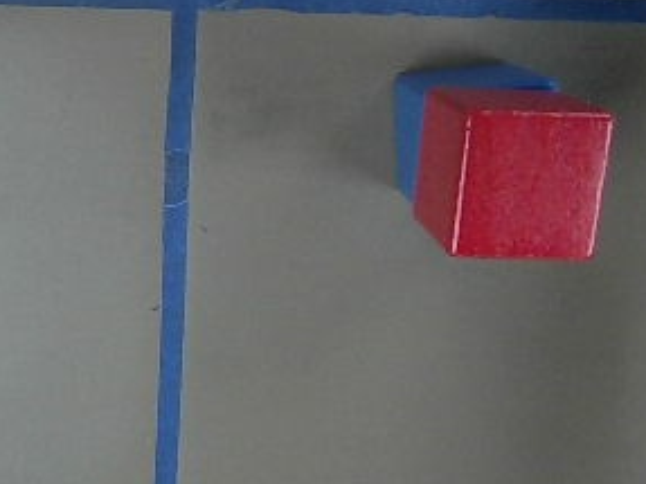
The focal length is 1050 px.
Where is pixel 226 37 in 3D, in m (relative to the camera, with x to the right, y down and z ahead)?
(-0.039, -0.082, 0.417)

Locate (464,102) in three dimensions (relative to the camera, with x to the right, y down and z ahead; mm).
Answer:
(47, -47, 360)

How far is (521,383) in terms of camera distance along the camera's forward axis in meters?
0.48

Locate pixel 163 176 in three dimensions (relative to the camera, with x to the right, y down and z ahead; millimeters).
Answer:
(-66, -27, 429)

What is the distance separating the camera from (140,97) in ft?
1.37

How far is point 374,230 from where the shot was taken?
0.45m

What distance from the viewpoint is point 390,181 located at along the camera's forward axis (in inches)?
17.51

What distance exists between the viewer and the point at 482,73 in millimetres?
416

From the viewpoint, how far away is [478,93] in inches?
14.73

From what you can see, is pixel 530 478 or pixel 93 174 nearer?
pixel 93 174

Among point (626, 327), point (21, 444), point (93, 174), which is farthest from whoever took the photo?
point (626, 327)

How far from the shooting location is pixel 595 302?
0.47 meters

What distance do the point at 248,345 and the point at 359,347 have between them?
0.05m

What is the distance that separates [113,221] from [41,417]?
0.10m

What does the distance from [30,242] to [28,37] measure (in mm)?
85

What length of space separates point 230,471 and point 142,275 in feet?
0.33

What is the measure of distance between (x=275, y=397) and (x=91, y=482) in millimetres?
92

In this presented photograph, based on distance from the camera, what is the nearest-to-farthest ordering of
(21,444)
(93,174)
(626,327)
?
(93,174), (21,444), (626,327)

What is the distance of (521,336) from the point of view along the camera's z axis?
18.67 inches

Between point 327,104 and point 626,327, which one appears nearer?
point 327,104

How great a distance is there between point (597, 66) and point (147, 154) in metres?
0.19

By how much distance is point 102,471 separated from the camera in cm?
46.1
